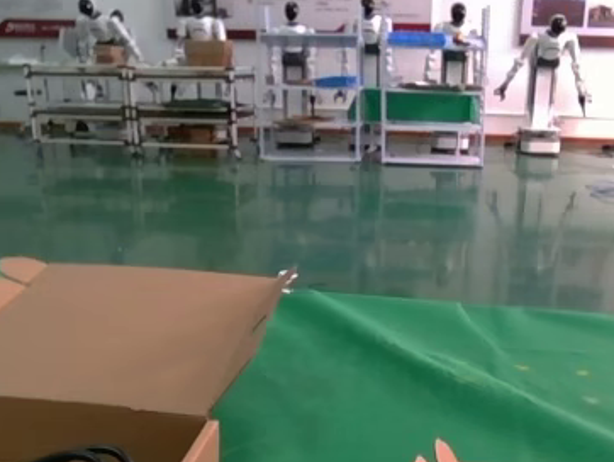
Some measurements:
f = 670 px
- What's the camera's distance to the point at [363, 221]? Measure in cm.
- 364.8 cm
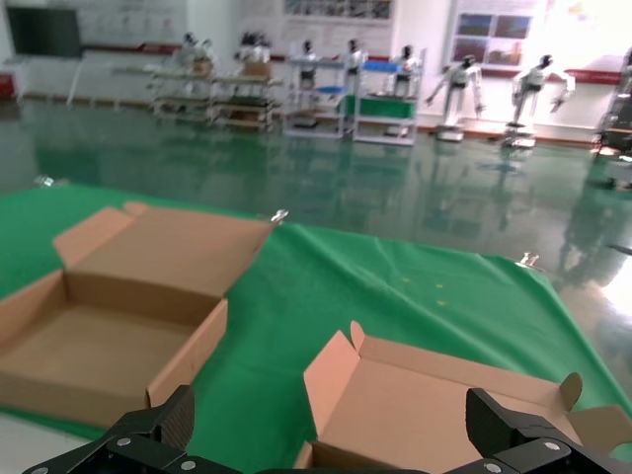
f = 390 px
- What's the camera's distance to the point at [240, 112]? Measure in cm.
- 497.3 cm
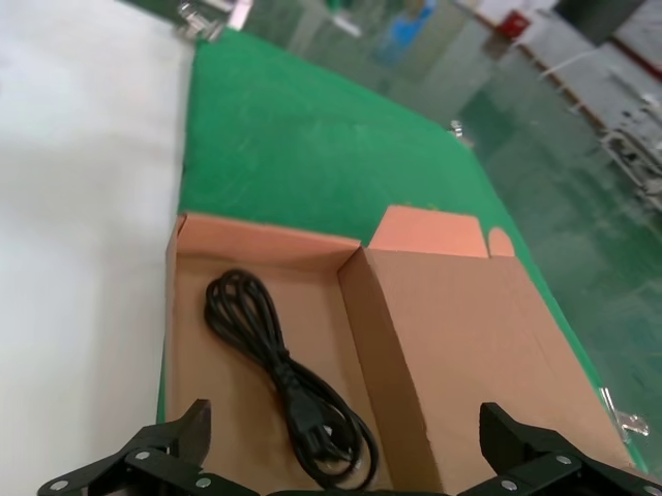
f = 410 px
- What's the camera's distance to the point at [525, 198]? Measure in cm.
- 274.5 cm
